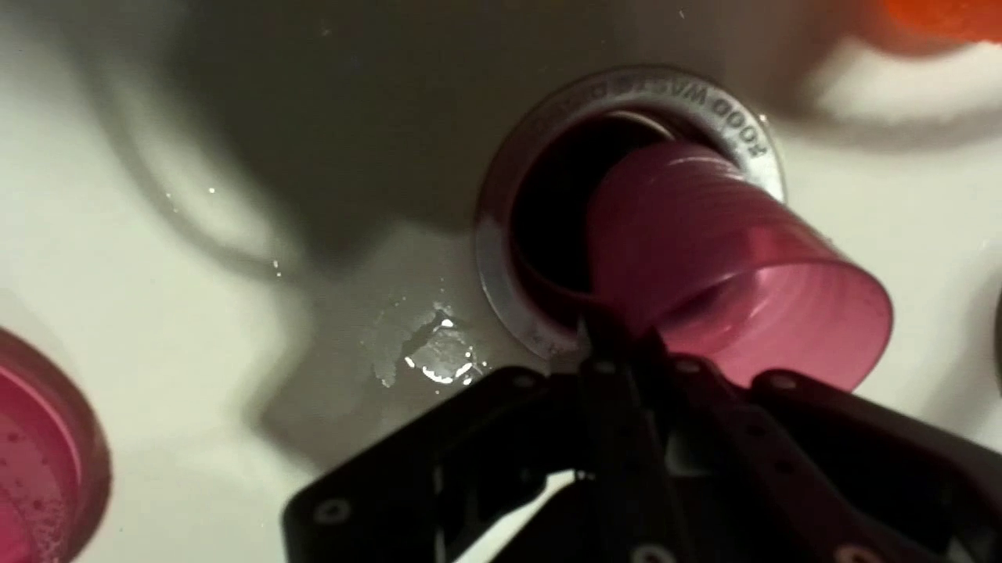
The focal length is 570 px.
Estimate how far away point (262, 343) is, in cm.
19.9
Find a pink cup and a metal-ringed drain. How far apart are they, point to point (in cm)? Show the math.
Pink cup: at (715, 268), depth ≈ 13.6 cm
Metal-ringed drain: at (659, 98), depth ≈ 18.6 cm
Offset across the image ≈ 5.6 cm
Depth offset = 18.6 - 13.6 = 5.0 cm
Straight-line distance = √(offset across the image² + depth offset²) = √(5.6² + 5.0²) = 7.5 cm
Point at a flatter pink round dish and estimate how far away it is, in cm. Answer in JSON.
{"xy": [53, 452], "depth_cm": 18.1}
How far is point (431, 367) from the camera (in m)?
0.210
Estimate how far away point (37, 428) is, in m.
0.179
